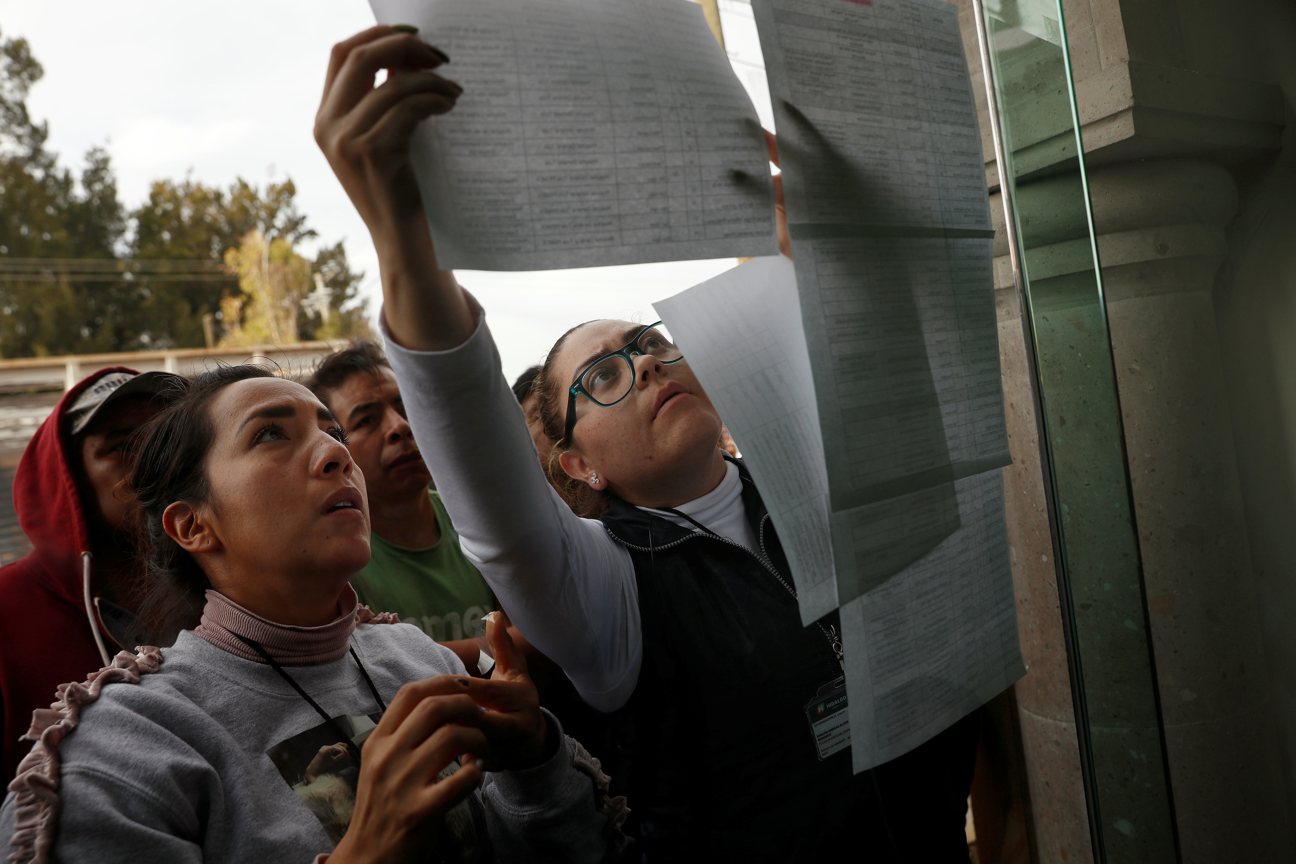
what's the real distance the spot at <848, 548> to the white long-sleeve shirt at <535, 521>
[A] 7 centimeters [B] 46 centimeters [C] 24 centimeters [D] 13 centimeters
[C] 24 centimeters
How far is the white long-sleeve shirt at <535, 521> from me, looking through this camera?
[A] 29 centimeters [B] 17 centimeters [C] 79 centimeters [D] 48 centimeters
[C] 79 centimeters
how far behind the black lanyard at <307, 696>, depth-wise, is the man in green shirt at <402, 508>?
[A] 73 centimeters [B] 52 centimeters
[A] 73 centimeters
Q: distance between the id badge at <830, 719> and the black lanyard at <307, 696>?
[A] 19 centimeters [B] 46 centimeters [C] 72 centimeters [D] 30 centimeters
[B] 46 centimeters
